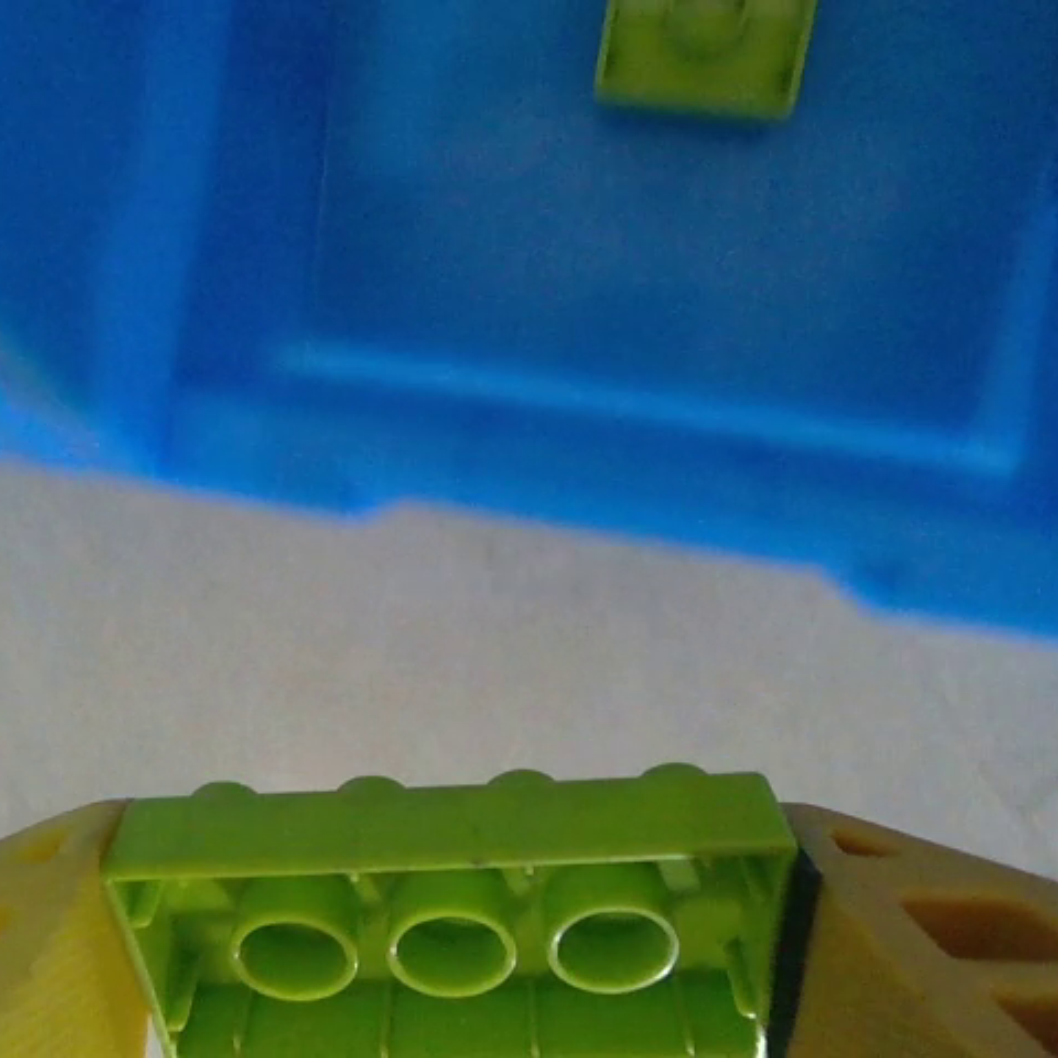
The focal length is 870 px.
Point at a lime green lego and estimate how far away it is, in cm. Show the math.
Location: (713, 56)
Edge pixels: (600, 59), (803, 59)
Size in pixels = 803 - 600 = 203 px
Actual size: about 3.2 cm
Distance from the camera = focal length * actual size / size in pixels = 870 * 3.2 / 203 = 13.7 cm
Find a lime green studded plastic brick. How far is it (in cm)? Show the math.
Location: (519, 915)
Edge pixels: (117, 911), (781, 911)
Size in pixels = 781 - 117 = 664 px
Actual size: about 6.3 cm
Distance from the camera = focal length * actual size / size in pixels = 870 * 6.3 / 664 = 8.3 cm
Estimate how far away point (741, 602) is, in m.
0.170
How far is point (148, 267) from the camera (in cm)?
11.5
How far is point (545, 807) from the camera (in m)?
0.082
